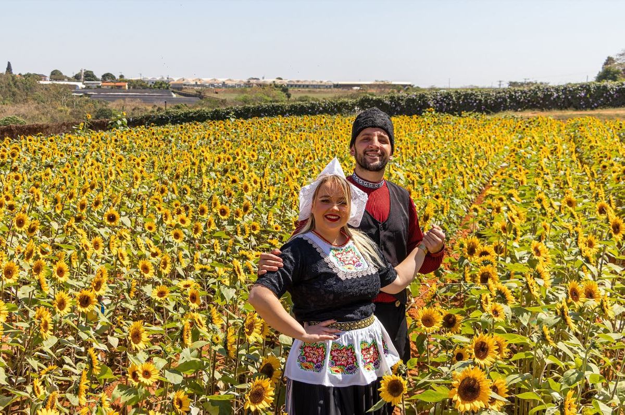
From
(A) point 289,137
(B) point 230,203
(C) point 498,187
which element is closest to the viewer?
(B) point 230,203

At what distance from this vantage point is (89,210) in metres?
5.43

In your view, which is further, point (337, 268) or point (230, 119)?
point (230, 119)

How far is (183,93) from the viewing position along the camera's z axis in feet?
215

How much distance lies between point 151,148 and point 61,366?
8110 millimetres

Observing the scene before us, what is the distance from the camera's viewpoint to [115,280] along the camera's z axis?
4.08m

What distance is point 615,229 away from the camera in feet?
12.5

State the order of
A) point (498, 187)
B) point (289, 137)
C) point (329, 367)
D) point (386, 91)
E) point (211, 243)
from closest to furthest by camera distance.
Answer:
point (329, 367) < point (211, 243) < point (498, 187) < point (289, 137) < point (386, 91)

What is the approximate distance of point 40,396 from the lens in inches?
90.1

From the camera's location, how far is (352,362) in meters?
2.21

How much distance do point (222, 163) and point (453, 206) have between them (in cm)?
364

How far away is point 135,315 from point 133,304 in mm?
709

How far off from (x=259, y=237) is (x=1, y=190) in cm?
304

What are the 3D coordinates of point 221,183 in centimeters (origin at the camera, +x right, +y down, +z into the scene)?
(-103, -27, 642)

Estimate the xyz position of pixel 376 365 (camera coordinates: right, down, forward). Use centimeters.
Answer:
(26, 63, 228)

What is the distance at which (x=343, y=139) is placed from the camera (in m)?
12.0

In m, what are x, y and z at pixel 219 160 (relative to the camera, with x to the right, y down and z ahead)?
(-1.37, -0.69, 8.40)

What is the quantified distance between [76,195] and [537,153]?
7.28 meters

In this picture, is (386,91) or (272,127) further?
(386,91)

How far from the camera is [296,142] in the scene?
38.8 ft

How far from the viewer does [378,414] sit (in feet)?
7.55

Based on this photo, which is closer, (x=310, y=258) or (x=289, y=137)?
(x=310, y=258)

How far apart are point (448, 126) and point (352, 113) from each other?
12.5m
